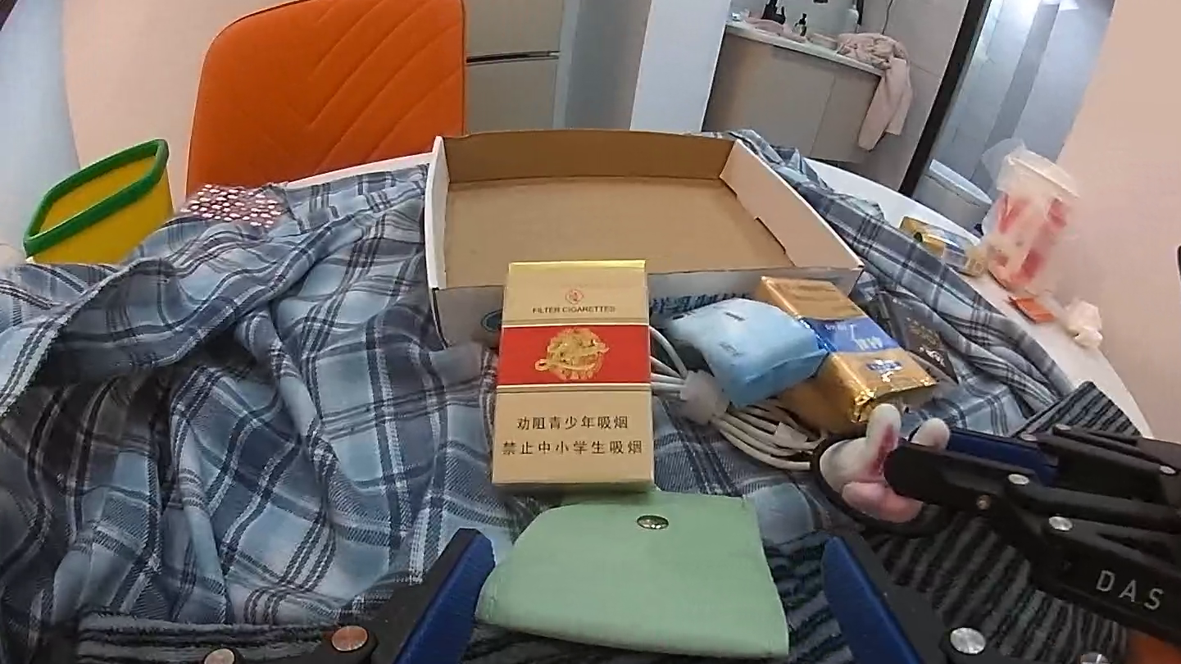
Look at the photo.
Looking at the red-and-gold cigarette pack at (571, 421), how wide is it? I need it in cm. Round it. 5 centimetres
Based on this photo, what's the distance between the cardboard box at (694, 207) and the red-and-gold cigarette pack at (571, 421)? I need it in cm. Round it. 25 centimetres
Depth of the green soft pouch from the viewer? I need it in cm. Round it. 13 centimetres
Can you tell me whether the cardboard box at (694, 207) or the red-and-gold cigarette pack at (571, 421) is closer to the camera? the red-and-gold cigarette pack
